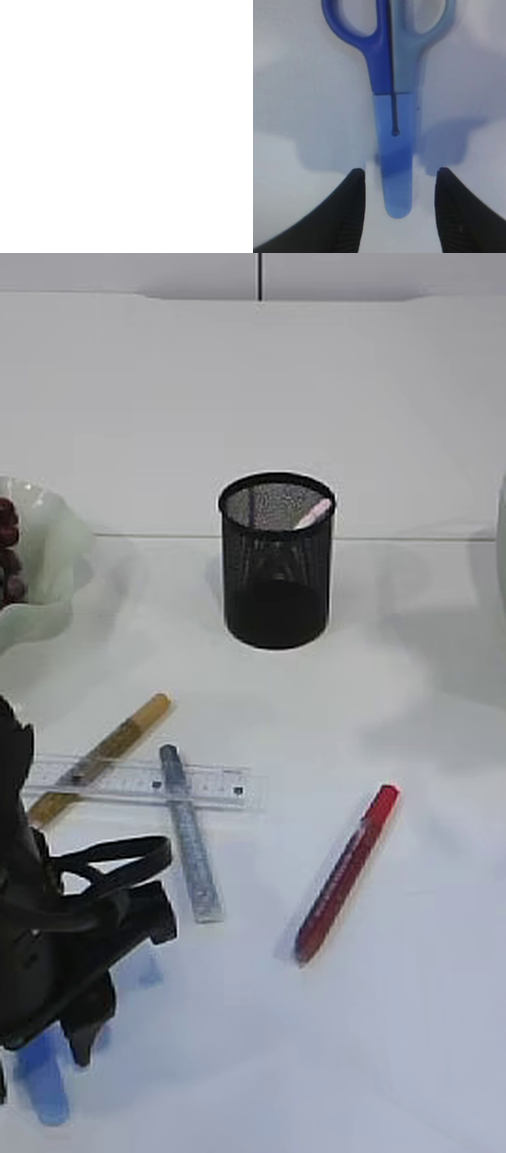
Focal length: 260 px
[INFO] wrist-cam gripper alignment to the scissors at (393,105): left: 0.004 m; up: 0.037 m
[INFO] the scissors at (393,105) z-depth: 0.116 m
